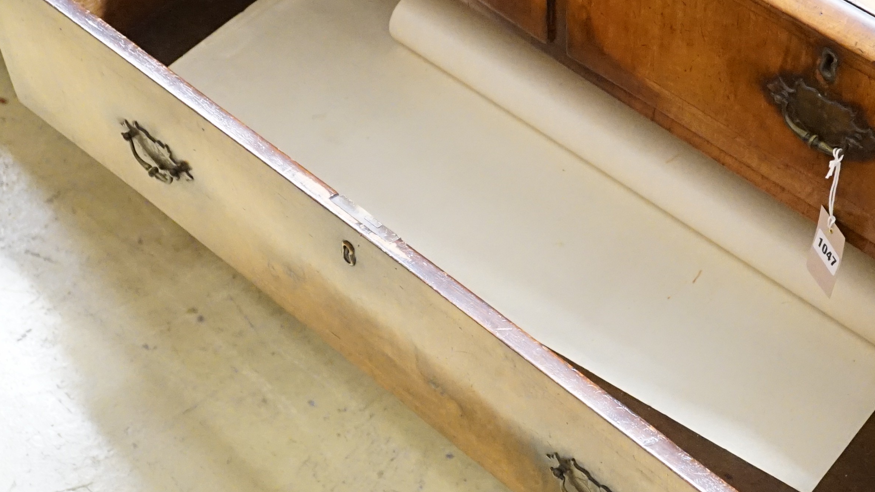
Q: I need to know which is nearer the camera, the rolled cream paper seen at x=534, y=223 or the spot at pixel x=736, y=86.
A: The spot at pixel x=736, y=86.
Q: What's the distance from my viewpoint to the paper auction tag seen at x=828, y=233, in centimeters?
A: 172.4 centimeters.
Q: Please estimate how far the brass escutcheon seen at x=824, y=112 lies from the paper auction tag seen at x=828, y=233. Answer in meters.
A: 0.106 meters.
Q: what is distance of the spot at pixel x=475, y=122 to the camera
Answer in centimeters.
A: 208.3 centimeters.
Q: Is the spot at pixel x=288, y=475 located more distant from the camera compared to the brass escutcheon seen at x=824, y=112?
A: Yes.
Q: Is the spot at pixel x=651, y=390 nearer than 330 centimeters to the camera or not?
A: Yes.
